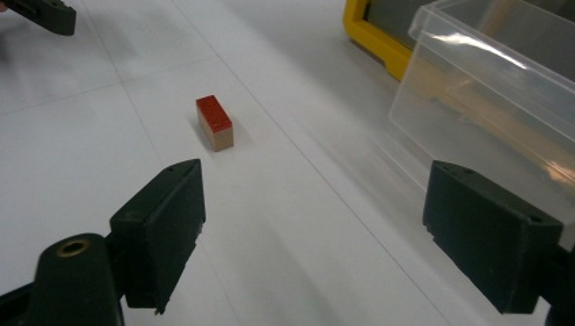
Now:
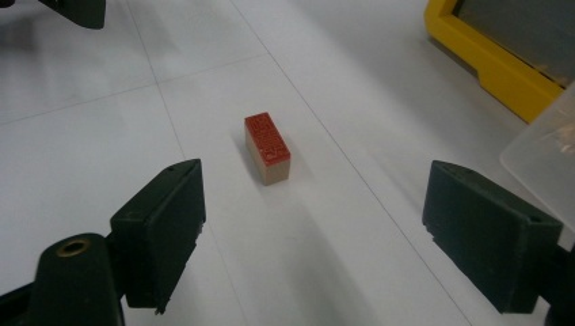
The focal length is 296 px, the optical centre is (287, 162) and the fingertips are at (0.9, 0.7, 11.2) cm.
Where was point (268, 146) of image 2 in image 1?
[214, 117]
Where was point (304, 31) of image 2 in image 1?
[247, 37]
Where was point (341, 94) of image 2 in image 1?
[276, 83]
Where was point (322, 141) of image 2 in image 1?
[261, 117]
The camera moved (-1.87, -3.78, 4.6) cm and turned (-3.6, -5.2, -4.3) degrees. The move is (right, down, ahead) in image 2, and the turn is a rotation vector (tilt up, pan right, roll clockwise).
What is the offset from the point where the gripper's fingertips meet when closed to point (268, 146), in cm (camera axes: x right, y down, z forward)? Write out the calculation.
Same point in image 1: (214, 117)
Lens distortion: small
Without the rotation = (214, 117) rotated by (3.6, 5.2, 4.3) degrees = (245, 94)
Disparity in y = 94 − 146 = -52 px
Pixels from centre = 94 − 162 = -68 px
Depth = (focal length × move down − pixels from centre × move ahead) ÷ disparity = (296 × (-3.78) − (-68) × 4.6) ÷ (-52) = (-1118.88 − (-312.8)) ÷ (-52) = -806.08 ÷ (-52) = 15.5 cm
Right of the camera = (x − centre x) × depth ÷ focal length = (268 − 287) × 15.5 ÷ 296 = -1.0 cm
Down from the camera = (y − centre y) × depth ÷ focal length = (146 − 162) × 15.5 ÷ 296 = -0.8 cm
From the fingertips = (right, down, depth) − fingertips = (-1.0, -0.8, 15.5) − (0.9, 0.7, 11.2) = (-1.9, -1.5, 4.3) cm
Would closing now pinch that exact spot? no
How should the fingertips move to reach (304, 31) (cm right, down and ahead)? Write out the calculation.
Same point in image 1: (247, 37)
Lens distortion: small
Without the rotation = (247, 37) rotated by (3.6, 5.2, 4.3) degrees = (284, 14)
Disparity in x = 284 − 304 = -20 px
Pixels from centre = 284 − 287 = -3 px
Depth = (focal length × move right − pixels from centre × move ahead) ÷ disparity = (296 × (-1.87) − (-3) × 4.6) ÷ (-20) = (-553.52 − (-13.8)) ÷ (-20) = -539.72 ÷ (-20) = 27.0 cm
Right of the camera = (x − centre x) × depth ÷ focal length = (304 − 287) × 27.0 ÷ 296 = 1.6 cm
Down from the camera = (y − centre y) × depth ÷ focal length = (31 − 162) × 27.0 ÷ 296 = -11.9 cm
From the fingertips = (right, down, depth) − fingertips = (1.6, -11.9, 27.0) − (0.9, 0.7, 11.2) = (0.7, -12.6, 15.8) cm
Would closing now pinch that exact spot? no
